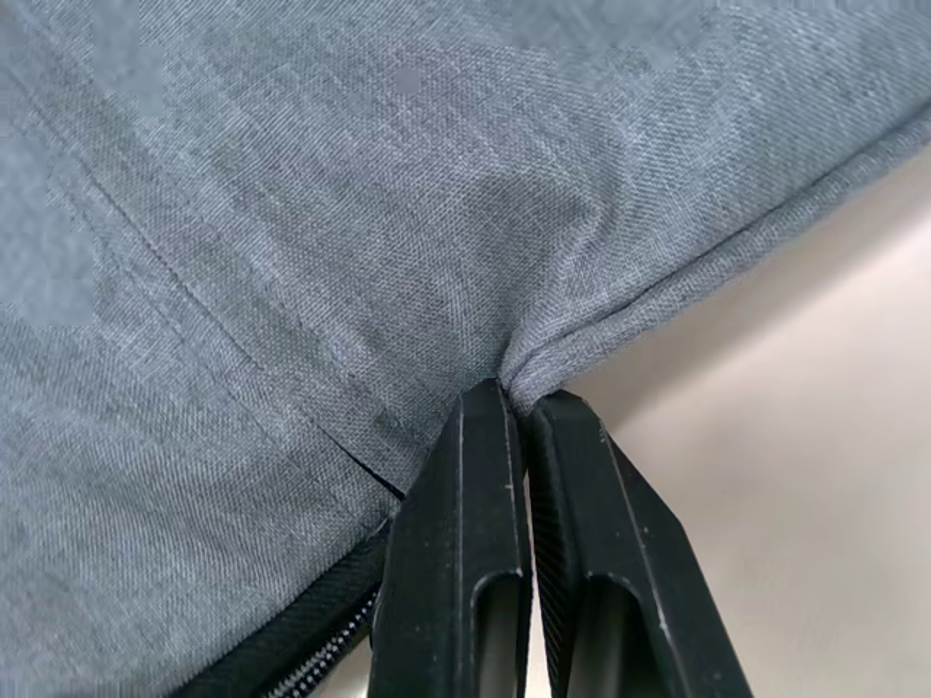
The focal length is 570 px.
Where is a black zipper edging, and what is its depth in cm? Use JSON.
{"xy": [301, 643], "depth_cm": 8.3}
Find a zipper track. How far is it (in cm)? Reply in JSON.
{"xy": [341, 643], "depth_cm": 8.4}
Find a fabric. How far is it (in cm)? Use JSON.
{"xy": [293, 221], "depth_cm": 9.2}
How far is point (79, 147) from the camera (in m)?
0.09
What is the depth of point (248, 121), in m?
0.09
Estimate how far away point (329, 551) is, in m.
0.09
